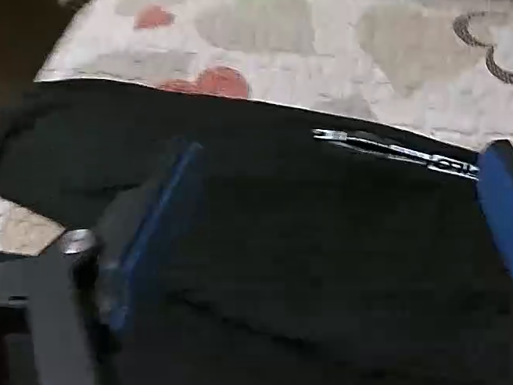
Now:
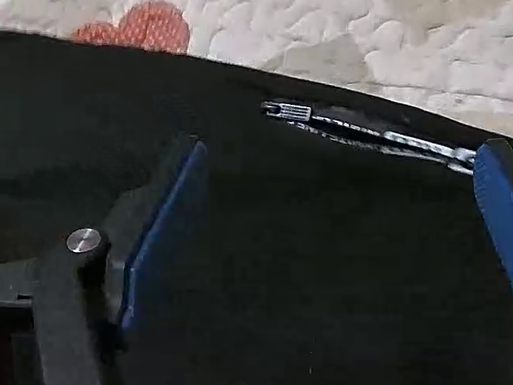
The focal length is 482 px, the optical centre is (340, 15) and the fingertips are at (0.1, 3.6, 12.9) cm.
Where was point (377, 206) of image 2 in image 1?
[399, 206]
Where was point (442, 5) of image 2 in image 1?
[420, 74]
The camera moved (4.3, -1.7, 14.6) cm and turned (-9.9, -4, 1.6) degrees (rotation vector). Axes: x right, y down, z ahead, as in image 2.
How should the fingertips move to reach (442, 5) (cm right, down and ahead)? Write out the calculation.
Same point in image 1: (420, 74)
Lens distortion: too large to triangulate
Depth ≈ 28.3 cm
Right of the camera = (x - centre x) · depth / focal length = (442 - 340) · 28.3 / 482 = 6.0 cm
Down from the camera = (y - centre y) · depth / focal length = (5 - 15) · 28.3 / 482 = -0.6 cm
Offset = (right, down, depth) - fingertips = (6.0, -0.6, 28.3) - (0.1, 3.6, 12.9) = (5.9, -4.2, 15.4) cm
Between the fingers? no
